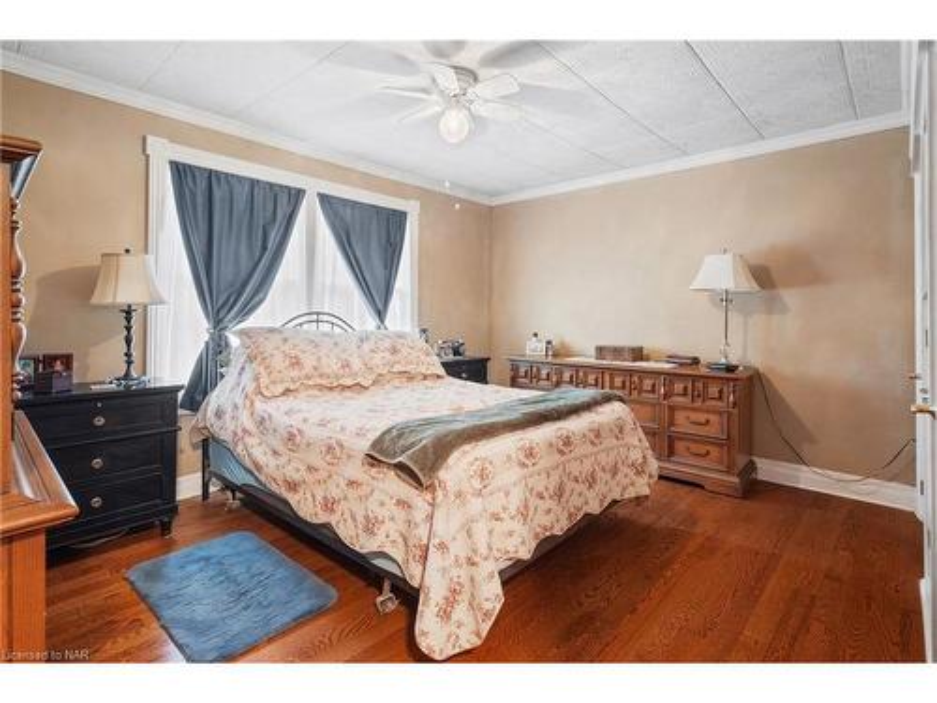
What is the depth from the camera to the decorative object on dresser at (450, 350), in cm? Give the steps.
Edges: (436, 349), (465, 349)
True span across the line of sight ≈ 27.6 cm
Span in the image = 465 - 436 = 29 px
Focal length ≈ 500 px
Depth = focal length * true span / span in the image = 500 * 27.6 / 29 = 475.9 cm
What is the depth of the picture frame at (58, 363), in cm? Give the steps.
Edges: (39, 363), (74, 366)
True span across the line of sight ≈ 17.5 cm
Span in the image = sqrt((74 - 39)^2 + (366 - 363)^2) = 35 px
Depth = focal length * true span / span in the image = 500 * 17.5 / 35 = 250.0 cm
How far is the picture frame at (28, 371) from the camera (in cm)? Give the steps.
Edges: (29, 354), (29, 389)
True span across the line of sight ≈ 17.5 cm
Span in the image = 389 - 354 = 35 px
Depth = focal length * true span / span in the image = 500 * 17.5 / 35 = 250.0 cm
